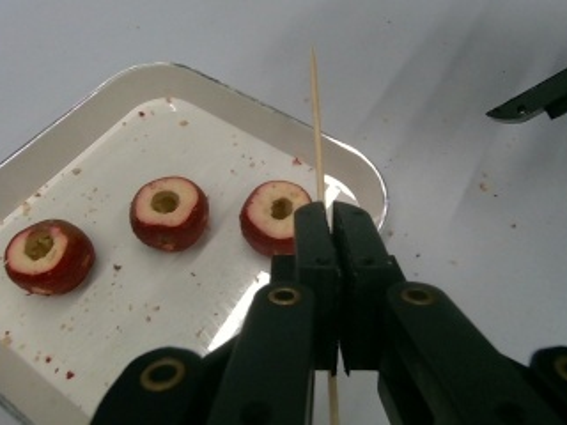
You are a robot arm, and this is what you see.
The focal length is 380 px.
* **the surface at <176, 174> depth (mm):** 181
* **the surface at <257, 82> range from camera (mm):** 219
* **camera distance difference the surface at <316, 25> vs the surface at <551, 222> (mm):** 71
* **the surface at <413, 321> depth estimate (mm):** 62
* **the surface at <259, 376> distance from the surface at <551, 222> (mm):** 179
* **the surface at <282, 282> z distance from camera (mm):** 73
